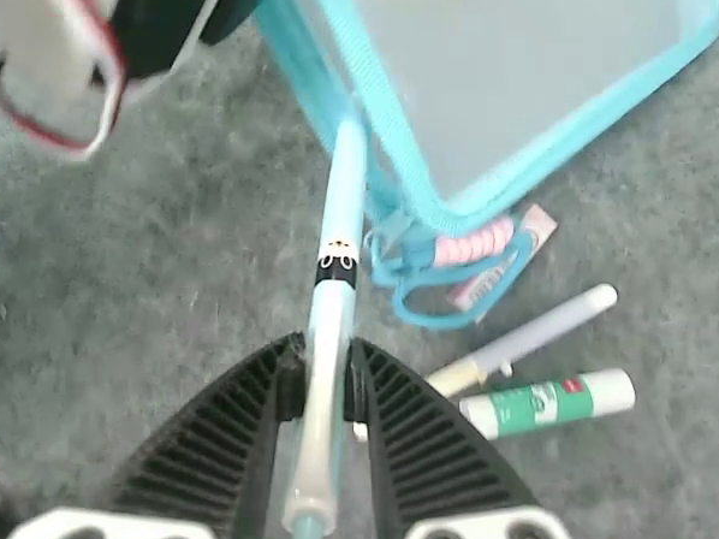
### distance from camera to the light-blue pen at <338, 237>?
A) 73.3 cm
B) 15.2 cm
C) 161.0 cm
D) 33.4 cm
B)

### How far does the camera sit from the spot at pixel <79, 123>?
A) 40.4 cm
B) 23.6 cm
B)

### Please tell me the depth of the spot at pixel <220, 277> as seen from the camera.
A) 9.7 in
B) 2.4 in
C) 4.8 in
A)

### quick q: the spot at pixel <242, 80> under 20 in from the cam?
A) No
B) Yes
B)

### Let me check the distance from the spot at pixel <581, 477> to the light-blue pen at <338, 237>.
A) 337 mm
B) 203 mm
B)

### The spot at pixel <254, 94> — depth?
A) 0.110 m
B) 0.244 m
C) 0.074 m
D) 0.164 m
B)

